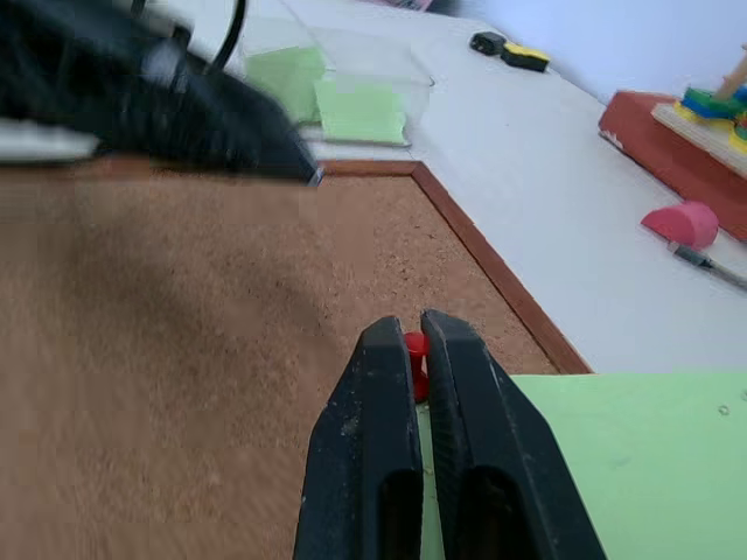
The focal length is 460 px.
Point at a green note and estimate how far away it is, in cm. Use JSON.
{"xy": [358, 111], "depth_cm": 35.6}
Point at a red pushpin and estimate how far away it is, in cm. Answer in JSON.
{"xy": [416, 341], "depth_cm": 9.2}
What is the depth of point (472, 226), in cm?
29.0
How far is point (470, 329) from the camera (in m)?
0.086
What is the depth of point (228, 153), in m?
0.104
